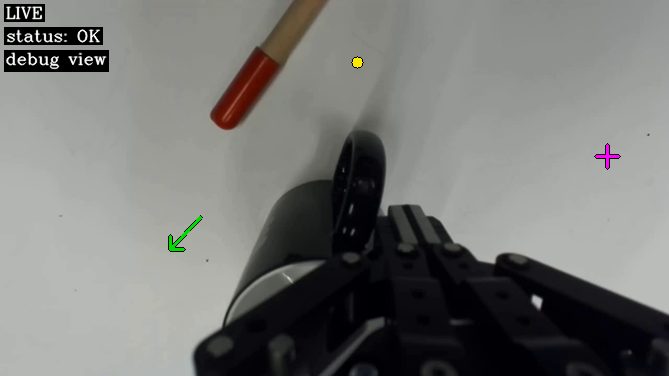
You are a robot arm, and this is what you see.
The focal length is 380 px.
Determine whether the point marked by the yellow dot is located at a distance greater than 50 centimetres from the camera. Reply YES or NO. NO
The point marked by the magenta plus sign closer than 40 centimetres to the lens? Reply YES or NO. YES
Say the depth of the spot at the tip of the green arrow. 25.6 centimetres
